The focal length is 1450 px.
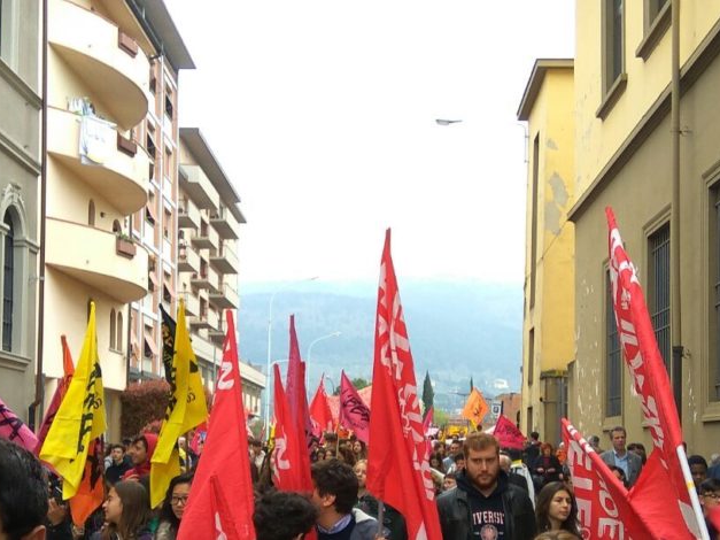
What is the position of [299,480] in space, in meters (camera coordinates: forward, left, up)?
(10.71, 0.45, -1.55)

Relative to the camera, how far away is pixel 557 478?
64.0 ft

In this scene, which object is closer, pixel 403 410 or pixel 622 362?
pixel 403 410

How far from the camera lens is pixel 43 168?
24.6m

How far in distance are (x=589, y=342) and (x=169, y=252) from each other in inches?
1411

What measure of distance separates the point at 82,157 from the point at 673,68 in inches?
751

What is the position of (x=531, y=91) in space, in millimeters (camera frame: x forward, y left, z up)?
(39318, -4616, 4818)

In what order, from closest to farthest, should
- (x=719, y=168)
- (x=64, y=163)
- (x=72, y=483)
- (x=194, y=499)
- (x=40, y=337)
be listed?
(x=194, y=499)
(x=72, y=483)
(x=719, y=168)
(x=40, y=337)
(x=64, y=163)

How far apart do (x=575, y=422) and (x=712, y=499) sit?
1632 cm

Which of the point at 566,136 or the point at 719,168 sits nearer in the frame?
the point at 719,168

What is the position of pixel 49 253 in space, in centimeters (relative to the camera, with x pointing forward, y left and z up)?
(3244, 693, 37)

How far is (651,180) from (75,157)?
17.3 meters

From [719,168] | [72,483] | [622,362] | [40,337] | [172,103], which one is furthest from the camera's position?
[172,103]

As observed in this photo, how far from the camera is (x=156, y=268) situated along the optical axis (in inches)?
2156

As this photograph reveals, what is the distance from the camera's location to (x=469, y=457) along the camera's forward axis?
8400mm

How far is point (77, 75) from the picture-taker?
34.0 metres

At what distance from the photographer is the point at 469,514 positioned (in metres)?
8.50

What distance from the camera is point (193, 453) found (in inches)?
757

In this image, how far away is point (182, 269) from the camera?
66.4 m

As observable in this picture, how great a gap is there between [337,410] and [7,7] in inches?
741

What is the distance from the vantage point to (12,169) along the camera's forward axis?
23082 millimetres

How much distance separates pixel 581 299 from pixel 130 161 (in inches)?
560

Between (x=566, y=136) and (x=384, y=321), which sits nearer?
(x=384, y=321)
